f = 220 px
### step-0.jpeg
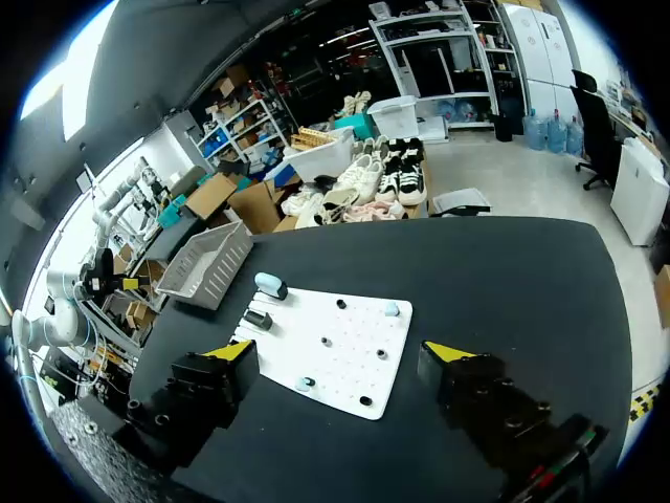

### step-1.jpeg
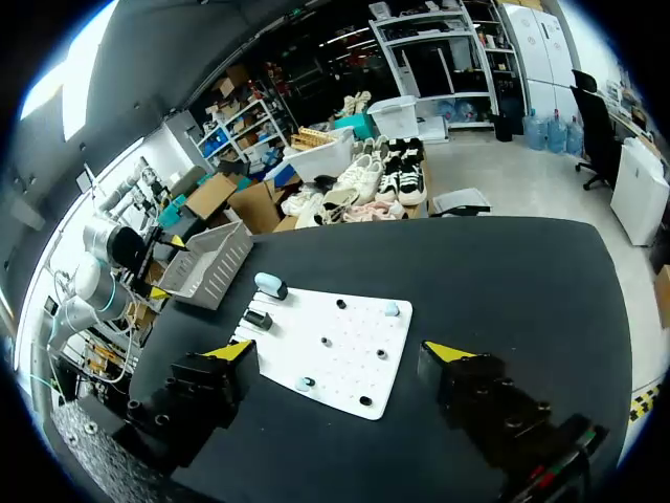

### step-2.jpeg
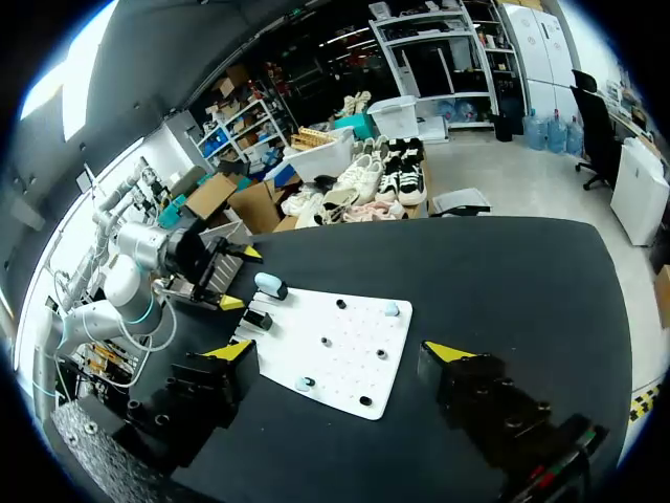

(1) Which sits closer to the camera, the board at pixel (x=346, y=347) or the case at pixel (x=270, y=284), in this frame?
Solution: board
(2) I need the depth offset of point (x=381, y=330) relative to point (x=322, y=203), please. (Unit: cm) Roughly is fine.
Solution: -58
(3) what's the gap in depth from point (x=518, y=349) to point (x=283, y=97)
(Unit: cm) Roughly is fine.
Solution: 258
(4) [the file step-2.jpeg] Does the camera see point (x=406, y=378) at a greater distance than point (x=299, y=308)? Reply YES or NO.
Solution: NO
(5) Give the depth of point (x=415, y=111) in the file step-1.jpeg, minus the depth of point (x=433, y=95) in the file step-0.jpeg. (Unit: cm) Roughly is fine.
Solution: -94
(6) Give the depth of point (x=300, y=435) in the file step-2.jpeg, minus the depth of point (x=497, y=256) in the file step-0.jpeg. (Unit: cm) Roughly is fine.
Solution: -5
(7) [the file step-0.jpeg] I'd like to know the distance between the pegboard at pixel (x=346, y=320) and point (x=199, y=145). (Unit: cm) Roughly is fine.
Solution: 523
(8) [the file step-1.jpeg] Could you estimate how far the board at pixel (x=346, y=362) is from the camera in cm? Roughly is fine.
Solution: 26
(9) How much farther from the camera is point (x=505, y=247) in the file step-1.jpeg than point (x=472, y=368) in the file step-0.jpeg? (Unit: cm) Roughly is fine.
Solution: 21
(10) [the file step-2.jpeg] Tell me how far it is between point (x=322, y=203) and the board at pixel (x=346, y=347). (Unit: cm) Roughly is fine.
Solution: 67
